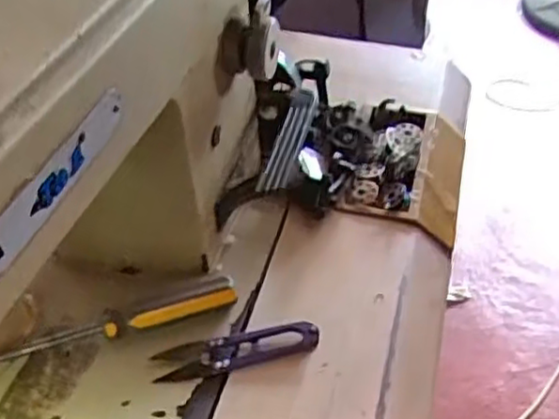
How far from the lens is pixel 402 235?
1.674ft

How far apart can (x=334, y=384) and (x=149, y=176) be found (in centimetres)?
17.0

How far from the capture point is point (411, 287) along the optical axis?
0.482m

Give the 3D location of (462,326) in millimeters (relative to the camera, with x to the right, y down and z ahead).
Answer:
(370, 236, 1391)

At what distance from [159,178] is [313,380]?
0.511 ft

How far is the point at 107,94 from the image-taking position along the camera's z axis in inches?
12.29

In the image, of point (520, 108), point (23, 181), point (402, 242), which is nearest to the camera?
point (23, 181)

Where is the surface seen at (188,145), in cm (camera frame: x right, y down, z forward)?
(-5.5, -3.9, 42.2)

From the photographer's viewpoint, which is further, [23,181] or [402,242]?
[402,242]

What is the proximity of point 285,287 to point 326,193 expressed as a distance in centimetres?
9.1

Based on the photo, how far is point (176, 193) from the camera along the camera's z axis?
0.444m

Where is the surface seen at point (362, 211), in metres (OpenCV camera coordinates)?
(0.063, 0.002, 0.530)

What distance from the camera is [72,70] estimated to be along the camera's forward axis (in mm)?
289

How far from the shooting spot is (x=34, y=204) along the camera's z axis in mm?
268

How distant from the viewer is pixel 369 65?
746 mm

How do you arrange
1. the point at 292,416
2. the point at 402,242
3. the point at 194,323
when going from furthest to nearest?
the point at 402,242, the point at 194,323, the point at 292,416

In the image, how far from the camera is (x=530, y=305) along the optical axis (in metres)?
1.465

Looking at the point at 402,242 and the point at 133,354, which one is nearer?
the point at 133,354

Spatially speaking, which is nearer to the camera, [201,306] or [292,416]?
[292,416]

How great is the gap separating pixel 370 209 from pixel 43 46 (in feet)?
1.007

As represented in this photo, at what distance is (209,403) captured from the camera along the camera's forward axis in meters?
0.411

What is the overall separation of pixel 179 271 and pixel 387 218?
0.160m

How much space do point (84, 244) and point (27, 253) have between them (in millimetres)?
204
